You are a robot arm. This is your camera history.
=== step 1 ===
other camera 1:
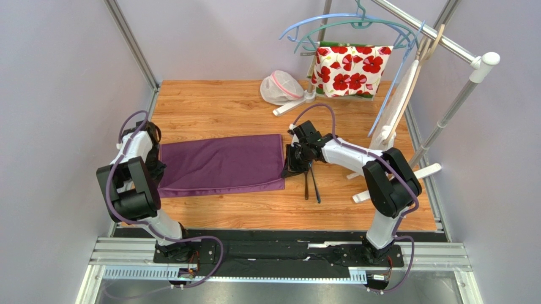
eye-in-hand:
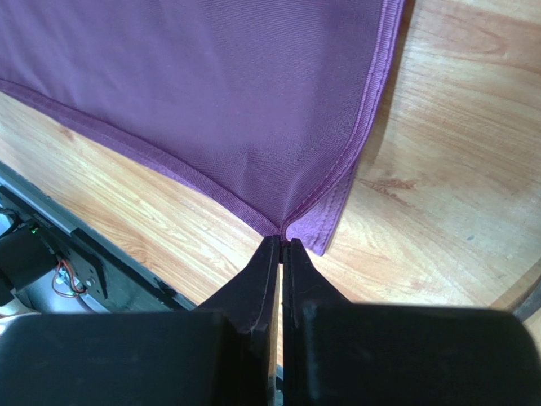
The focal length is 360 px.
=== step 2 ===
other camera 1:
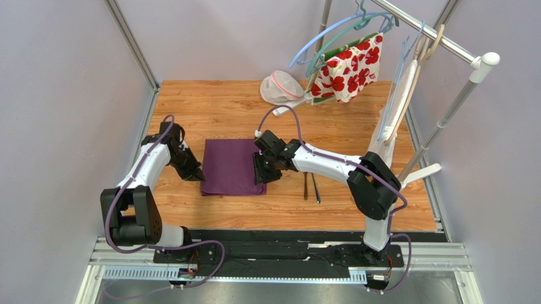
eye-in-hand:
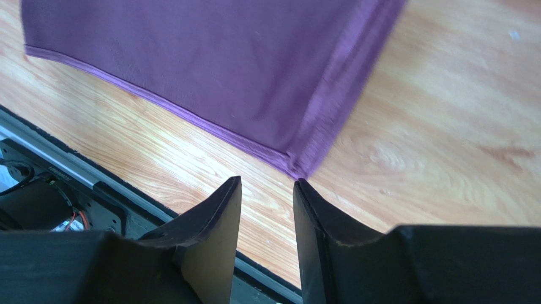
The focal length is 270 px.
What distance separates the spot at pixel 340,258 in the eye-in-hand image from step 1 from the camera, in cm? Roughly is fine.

19 cm

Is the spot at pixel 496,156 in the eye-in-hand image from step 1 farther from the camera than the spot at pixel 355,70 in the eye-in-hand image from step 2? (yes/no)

no

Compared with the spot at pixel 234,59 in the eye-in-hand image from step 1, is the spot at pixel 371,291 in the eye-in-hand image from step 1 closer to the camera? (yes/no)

no

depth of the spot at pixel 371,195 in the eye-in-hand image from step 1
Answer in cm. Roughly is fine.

16 cm

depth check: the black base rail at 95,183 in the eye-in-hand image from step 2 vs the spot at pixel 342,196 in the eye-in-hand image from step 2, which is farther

the black base rail at 95,183 in the eye-in-hand image from step 2

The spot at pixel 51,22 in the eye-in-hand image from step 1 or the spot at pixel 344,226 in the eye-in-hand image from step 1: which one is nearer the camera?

the spot at pixel 344,226 in the eye-in-hand image from step 1

